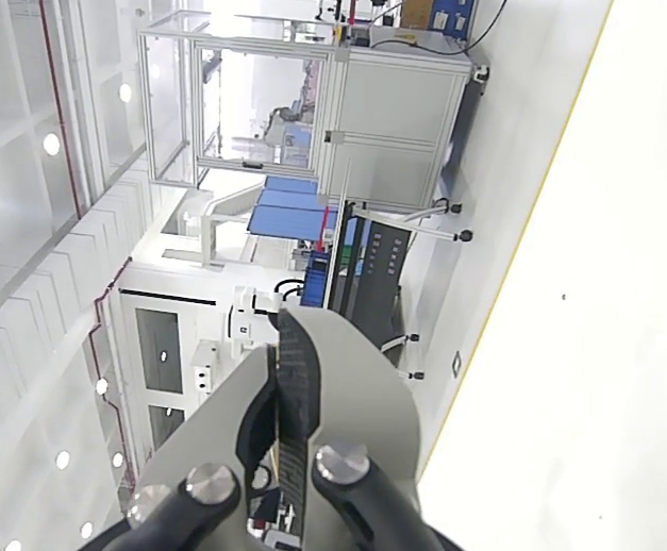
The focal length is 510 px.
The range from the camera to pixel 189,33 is 265.9 cm.
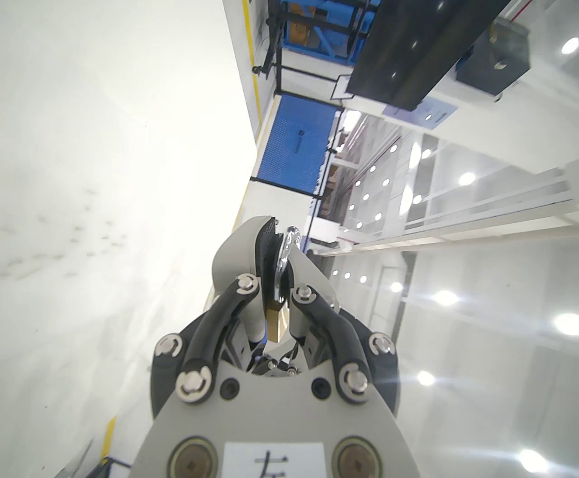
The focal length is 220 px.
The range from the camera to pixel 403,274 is 604.4 cm.
